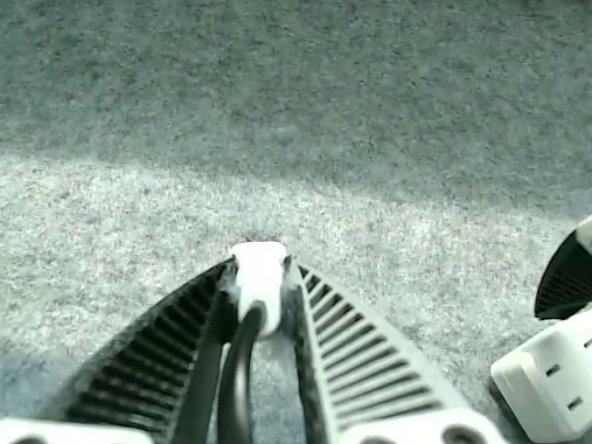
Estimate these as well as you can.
camera to the surface at column 311, row 87 distance pls
I need it in meters. 0.247 meters.
Could you estimate how much farther the white outlet socket at column 566, row 376 is from the camera than the surface at column 154, row 339 in meters? 0.093 meters.
Looking at this photo, is the surface at column 238, row 67 or the small white two-prong plug at column 258, row 270 farther from where the picture was taken? The surface at column 238, row 67.
Who's closer to the camera, the surface at column 488, row 333 or the surface at column 507, row 94? The surface at column 488, row 333.
is the surface at column 424, row 300 further away than 0.3 meters from cam
(yes/no) No.
distance camera the surface at column 334, row 18
I need it in meters. 0.268 meters.
